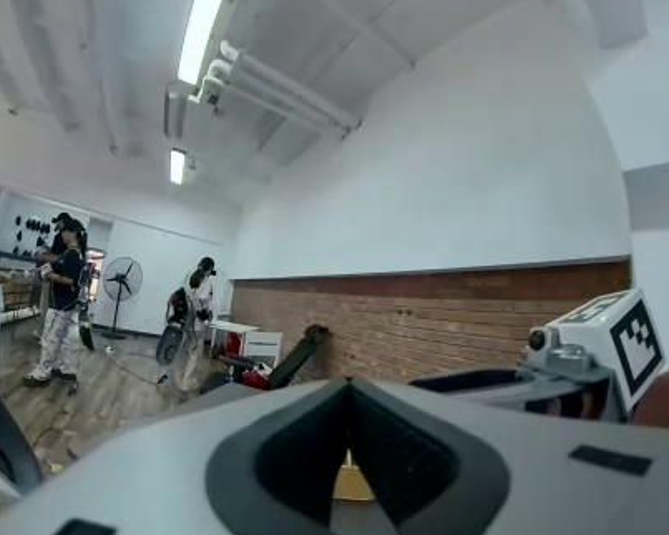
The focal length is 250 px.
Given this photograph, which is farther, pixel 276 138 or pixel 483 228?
pixel 276 138

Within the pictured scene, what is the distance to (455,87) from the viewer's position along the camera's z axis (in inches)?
48.30

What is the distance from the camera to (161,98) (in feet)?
8.448

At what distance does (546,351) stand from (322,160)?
2.636m

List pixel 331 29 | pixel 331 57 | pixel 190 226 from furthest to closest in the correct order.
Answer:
pixel 190 226
pixel 331 57
pixel 331 29

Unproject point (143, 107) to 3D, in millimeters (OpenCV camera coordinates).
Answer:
(-2785, -2260, 2720)

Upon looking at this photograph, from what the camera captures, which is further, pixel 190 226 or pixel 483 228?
pixel 190 226

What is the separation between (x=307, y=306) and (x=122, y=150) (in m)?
4.995

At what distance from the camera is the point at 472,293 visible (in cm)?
114.6

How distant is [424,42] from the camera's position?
139.7cm

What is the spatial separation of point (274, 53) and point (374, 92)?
977mm

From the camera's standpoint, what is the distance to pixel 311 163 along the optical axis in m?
2.743

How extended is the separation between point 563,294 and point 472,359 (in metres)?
0.508

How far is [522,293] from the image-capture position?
3.096 feet

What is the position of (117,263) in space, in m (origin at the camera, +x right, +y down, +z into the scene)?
(-4.029, -0.027, 3.847)

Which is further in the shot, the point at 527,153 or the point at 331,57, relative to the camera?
the point at 331,57

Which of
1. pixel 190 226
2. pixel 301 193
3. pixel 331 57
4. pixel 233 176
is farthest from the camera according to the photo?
pixel 190 226

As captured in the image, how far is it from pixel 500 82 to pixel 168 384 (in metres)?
4.009

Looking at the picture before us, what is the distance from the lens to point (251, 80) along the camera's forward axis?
1.644m

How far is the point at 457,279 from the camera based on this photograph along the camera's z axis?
4.027 feet

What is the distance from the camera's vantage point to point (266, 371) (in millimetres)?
2486

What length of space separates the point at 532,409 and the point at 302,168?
3122 millimetres

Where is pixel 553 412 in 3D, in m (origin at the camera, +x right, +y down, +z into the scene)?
(0.142, 0.099, 0.120)
